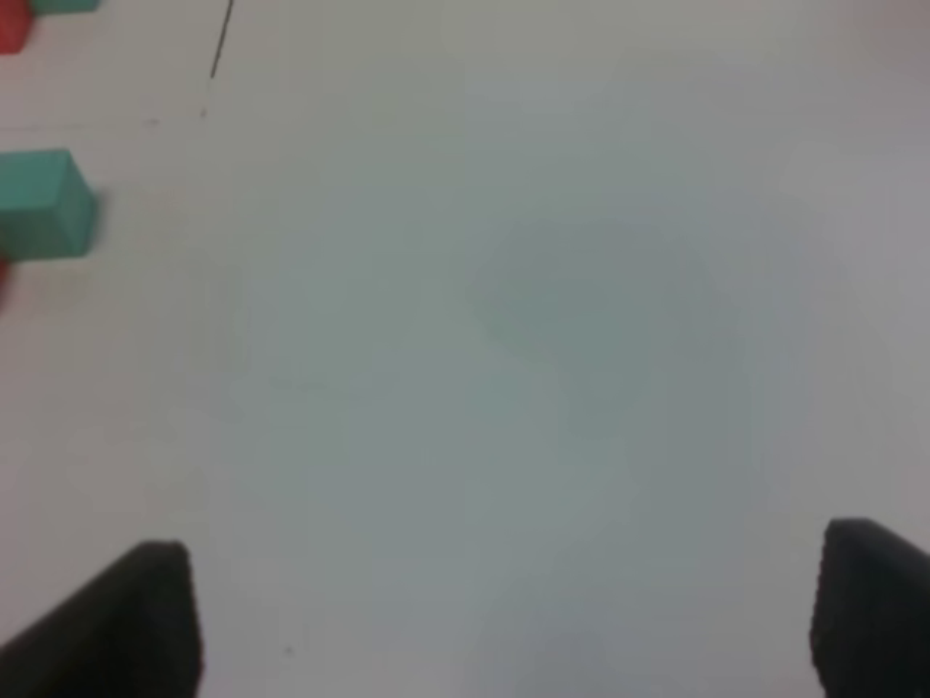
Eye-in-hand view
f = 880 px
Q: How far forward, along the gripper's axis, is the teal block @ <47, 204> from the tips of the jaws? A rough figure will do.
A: ~341 millimeters
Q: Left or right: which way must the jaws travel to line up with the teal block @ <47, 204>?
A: left
